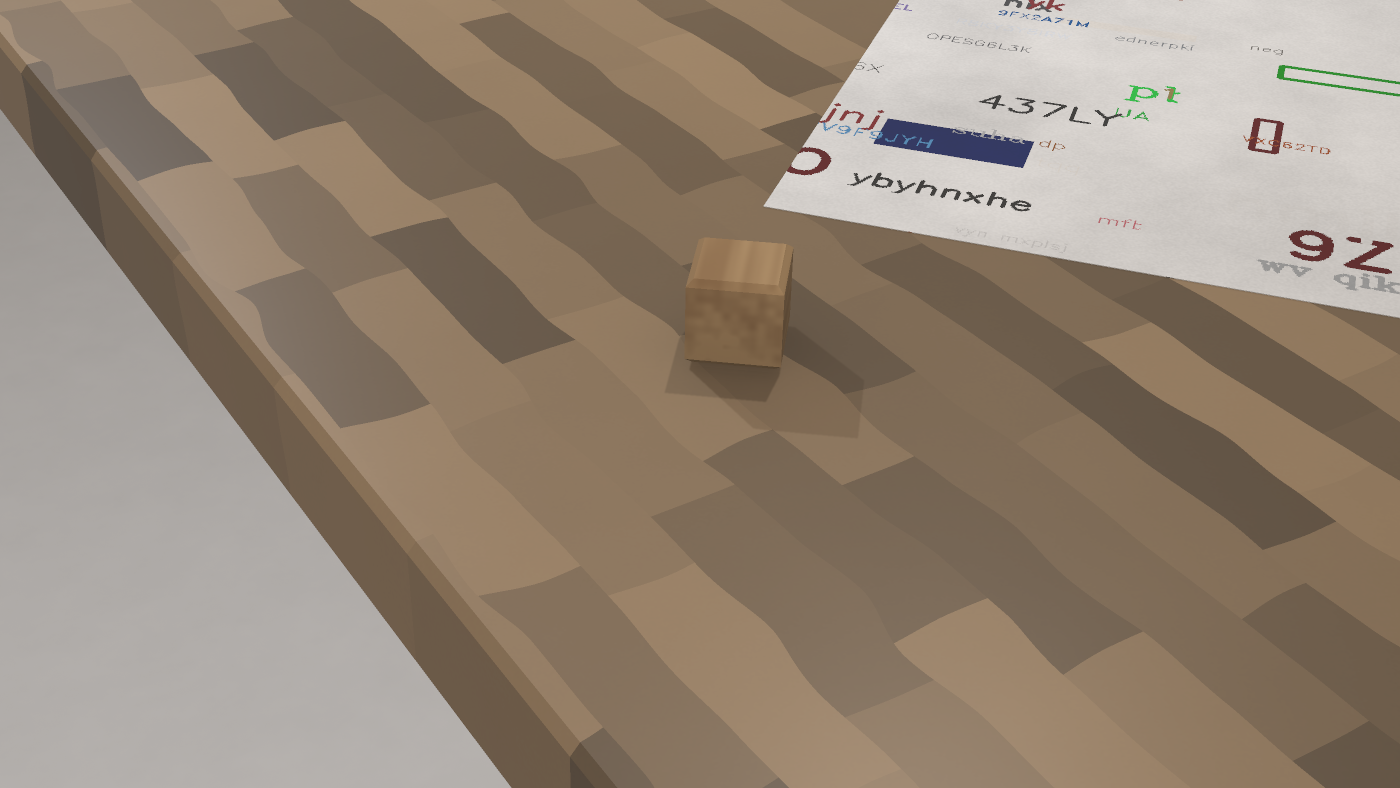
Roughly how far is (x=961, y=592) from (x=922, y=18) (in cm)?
25.8

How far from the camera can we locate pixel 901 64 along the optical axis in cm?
51.0

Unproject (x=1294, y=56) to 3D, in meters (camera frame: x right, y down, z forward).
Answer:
(0.167, -0.095, 0.520)

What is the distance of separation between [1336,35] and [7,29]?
37.8 centimetres

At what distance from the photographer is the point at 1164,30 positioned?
0.533 metres

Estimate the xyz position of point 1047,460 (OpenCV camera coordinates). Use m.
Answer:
(0.067, 0.013, 0.357)

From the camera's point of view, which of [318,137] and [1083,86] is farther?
[1083,86]

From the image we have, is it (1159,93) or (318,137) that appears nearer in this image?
(318,137)

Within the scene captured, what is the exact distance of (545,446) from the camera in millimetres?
358

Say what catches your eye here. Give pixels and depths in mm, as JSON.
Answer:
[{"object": "block", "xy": [738, 302], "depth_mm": 373}]

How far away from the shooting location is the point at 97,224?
1.555 ft

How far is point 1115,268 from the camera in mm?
419

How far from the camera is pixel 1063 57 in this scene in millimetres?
516

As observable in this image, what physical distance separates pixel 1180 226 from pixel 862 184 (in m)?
0.076

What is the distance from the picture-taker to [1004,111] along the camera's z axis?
0.486 metres

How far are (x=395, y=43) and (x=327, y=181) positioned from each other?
8.3 centimetres

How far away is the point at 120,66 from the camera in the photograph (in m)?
0.500
